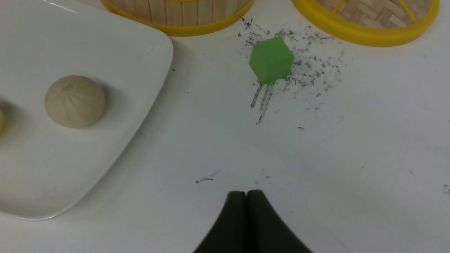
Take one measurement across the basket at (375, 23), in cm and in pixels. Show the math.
True span ≈ 15.6 cm
Opposite edges: (313, 23), (432, 23)
Span in pixels = 432 - 313 = 119 px
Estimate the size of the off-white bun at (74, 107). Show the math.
True span ≈ 4.8 cm
Opposite edges: (74, 75), (74, 128)
Span in pixels = 128 - 75 = 53 px
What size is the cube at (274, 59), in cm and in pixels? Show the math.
True span ≈ 4.9 cm
Opposite edges: (251, 67), (292, 53)
Span in pixels = √((292 - 251)² + (67 - 53)²) = 43 px
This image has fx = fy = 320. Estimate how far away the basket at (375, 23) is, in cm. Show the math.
Distance from the camera = focal length · true span / span in pixels = 320 · 15.6 / 119 = 41.9 cm
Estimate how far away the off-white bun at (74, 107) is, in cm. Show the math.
Distance from the camera = focal length · true span / span in pixels = 320 · 4.8 / 53 = 29.0 cm
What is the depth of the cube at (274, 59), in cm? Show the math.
Distance from the camera = focal length · true span / span in pixels = 320 · 4.9 / 43 = 36.5 cm
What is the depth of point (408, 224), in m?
0.302
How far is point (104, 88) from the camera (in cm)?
33.6
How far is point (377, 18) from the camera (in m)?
0.405
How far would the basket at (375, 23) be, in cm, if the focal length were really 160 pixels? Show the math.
Distance from the camera = focal length · true span / span in pixels = 160 · 15.6 / 119 = 21.0 cm
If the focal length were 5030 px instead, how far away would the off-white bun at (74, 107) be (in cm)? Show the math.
Distance from the camera = focal length · true span / span in pixels = 5030 · 4.8 / 53 = 455.5 cm
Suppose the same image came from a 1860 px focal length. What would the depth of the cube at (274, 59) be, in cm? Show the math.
Distance from the camera = focal length · true span / span in pixels = 1860 · 4.9 / 43 = 212.0 cm
